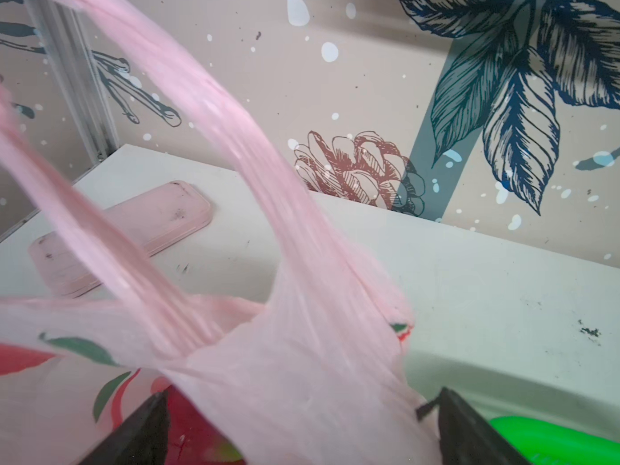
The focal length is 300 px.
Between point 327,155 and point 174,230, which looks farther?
point 327,155

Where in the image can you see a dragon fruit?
(198, 449)

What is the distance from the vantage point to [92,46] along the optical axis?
0.473 metres

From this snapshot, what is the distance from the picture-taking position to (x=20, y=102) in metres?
0.431

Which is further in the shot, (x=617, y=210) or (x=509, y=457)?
(x=617, y=210)

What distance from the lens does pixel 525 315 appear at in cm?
41.0

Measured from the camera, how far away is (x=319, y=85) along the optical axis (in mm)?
443

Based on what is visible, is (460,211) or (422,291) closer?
(422,291)

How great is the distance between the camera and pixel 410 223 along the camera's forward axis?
508mm

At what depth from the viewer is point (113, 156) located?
527 millimetres

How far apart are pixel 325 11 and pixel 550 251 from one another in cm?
49.7

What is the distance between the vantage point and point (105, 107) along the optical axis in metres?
0.532

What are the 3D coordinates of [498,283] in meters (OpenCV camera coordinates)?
(0.275, 0.070, 0.441)

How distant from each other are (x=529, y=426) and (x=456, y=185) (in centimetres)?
35.2

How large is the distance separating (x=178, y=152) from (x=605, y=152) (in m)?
0.671

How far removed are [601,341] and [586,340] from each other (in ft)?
0.074

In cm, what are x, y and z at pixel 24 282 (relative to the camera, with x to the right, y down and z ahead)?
(-33.8, 5.6, 34.7)

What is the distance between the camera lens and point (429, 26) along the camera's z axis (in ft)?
1.232
